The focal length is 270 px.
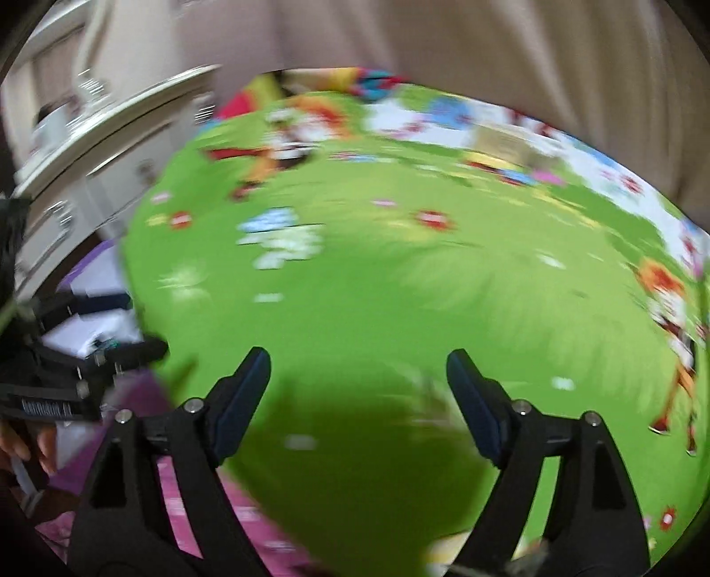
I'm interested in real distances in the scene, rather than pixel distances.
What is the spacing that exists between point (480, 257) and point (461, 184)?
13.2cm

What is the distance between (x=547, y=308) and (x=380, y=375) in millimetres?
142

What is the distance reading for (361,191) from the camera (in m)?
0.30

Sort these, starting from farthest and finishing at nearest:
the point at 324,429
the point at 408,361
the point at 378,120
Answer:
1. the point at 378,120
2. the point at 408,361
3. the point at 324,429

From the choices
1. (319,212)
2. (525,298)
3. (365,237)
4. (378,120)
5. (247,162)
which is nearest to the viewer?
(525,298)

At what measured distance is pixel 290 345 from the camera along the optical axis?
0.17 metres

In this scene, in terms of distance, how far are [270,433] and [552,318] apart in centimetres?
21.3

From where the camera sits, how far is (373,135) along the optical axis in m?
0.44

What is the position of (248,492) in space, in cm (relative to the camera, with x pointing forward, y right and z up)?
(10.8, -6.2, -12.1)

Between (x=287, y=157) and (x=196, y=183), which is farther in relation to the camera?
(x=287, y=157)

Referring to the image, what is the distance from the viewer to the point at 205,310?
0.20 metres

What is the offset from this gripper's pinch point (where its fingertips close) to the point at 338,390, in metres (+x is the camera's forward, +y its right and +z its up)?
(0.023, -0.013, -0.030)

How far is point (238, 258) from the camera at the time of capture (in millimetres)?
236

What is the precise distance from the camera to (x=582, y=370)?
0.14 metres

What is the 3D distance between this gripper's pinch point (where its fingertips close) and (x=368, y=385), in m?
0.04

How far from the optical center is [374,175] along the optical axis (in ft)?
1.07

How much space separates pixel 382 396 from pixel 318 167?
309 mm

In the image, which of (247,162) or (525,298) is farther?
(247,162)

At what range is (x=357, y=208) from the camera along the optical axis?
0.28 m

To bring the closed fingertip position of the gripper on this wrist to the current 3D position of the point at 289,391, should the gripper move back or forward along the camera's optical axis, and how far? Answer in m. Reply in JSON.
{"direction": "forward", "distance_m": 0.023}

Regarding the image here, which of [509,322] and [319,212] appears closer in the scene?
[509,322]

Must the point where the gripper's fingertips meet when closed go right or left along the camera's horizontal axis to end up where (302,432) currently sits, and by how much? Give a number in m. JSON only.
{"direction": "left", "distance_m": 0.033}

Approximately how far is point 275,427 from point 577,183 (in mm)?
510

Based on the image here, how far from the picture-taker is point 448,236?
23.9cm

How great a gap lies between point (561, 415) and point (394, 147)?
16.14 inches

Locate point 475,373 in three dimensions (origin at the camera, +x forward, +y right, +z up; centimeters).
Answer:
(9.1, 4.4, -3.6)

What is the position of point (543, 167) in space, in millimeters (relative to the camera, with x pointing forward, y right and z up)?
(330, 291, 174)
